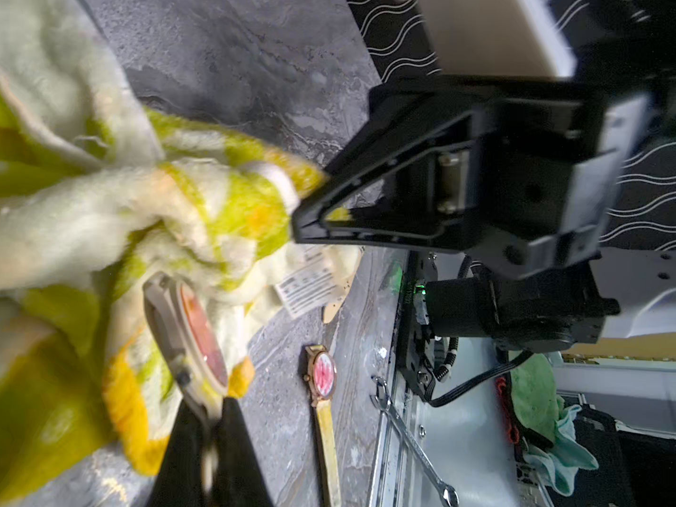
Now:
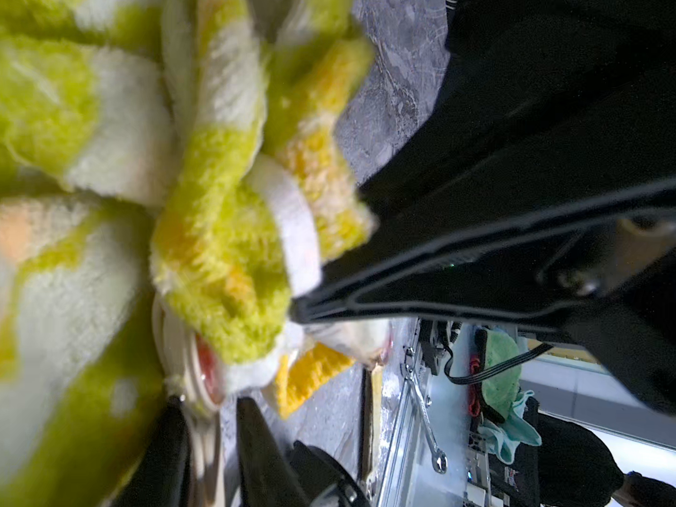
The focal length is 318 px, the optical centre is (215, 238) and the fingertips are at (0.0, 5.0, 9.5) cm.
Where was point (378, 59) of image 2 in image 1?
[282, 128]
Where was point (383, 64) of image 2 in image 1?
[289, 129]
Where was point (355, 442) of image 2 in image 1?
[311, 482]
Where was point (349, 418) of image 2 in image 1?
[297, 457]
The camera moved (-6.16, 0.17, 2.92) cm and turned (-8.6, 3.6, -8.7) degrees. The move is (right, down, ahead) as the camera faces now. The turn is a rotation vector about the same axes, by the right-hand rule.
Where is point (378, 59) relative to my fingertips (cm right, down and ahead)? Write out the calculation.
Match in image 1: (282, 128)
Lens distortion: small
With the camera's turn undone = (282, 128) rotated by (8.6, -3.6, 8.7) degrees = (285, 84)
Shift in x = 285 - 378 = -93 px
Pixels from centre = 285 - 215 = 70 px
Depth = (focal length · move right - pixels from centre · move ahead) / shift = (318 · (-6.16) - 70 · 2.92) / (-93) = (-1958.88 - 204.4) / (-93) = -2163.28 / (-93) = 23.3 cm
Right of the camera ≈ 12.1 cm
Down from the camera ≈ -12.3 cm
Offset = (right, down, depth) - fingertips = (12.1, -12.3, 23.3) - (0.0, 5.0, 9.5) = (12.1, -17.3, 13.8) cm
Would the fingertips close on that exact spot? no
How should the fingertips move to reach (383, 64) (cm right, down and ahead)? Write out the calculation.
Match in image 1: (289, 129)
Lens distortion: small
With the camera's turn undone = (289, 129) rotated by (8.6, -3.6, 8.7) degrees = (292, 87)
Shift in x = 292 - 383 = -91 px
Pixels from centre = 292 - 215 = 77 px
Depth = (focal length · move right - pixels from centre · move ahead) / shift = (318 · (-6.16) - 77 · 2.92) / (-91) = (-1958.88 - 224.84) / (-91) = -2183.72 / (-91) = 24.0 cm
Right of the camera ≈ 12.7 cm
Down from the camera ≈ -12.3 cm
Offset = (right, down, depth) - fingertips = (12.7, -12.3, 24.0) - (0.0, 5.0, 9.5) = (12.7, -17.3, 14.5) cm
Would the fingertips close on that exact spot? no
